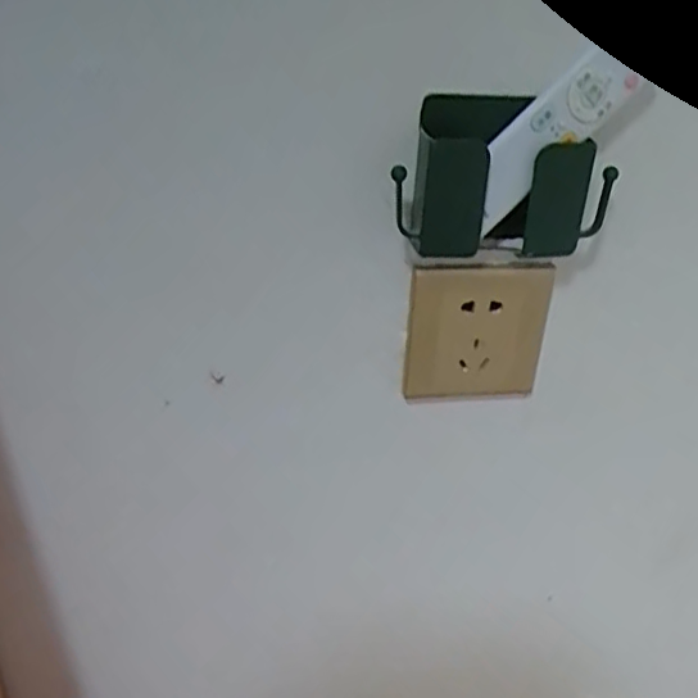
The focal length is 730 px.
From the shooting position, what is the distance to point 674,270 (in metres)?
0.554

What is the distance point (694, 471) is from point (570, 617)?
0.527 ft

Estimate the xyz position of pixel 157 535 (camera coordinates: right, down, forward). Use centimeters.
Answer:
(-13.7, 13.3, 51.8)

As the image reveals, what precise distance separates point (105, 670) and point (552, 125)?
19.40 inches

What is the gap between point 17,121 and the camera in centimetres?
29.7

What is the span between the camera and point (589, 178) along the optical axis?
387 mm

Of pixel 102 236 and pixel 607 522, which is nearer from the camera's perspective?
pixel 102 236

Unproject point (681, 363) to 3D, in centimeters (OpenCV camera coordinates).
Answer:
(26.6, 1.2, 58.0)

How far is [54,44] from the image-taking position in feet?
0.983

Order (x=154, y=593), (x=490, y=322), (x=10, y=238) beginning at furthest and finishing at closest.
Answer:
(x=154, y=593), (x=490, y=322), (x=10, y=238)

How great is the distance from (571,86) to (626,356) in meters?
0.279

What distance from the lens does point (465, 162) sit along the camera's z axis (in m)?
0.373

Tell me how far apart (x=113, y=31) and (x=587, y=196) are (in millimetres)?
257

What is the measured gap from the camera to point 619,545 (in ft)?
1.936

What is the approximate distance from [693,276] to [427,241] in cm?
27.8

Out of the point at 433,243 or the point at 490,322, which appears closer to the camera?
the point at 433,243

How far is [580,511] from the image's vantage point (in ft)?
1.900

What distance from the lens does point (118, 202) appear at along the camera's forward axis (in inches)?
16.20

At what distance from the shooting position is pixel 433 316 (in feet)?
1.433

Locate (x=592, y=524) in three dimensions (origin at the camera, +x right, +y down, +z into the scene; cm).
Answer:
(19.5, 14.0, 58.2)

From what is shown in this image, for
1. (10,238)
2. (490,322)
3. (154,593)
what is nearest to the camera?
(10,238)

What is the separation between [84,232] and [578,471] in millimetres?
409
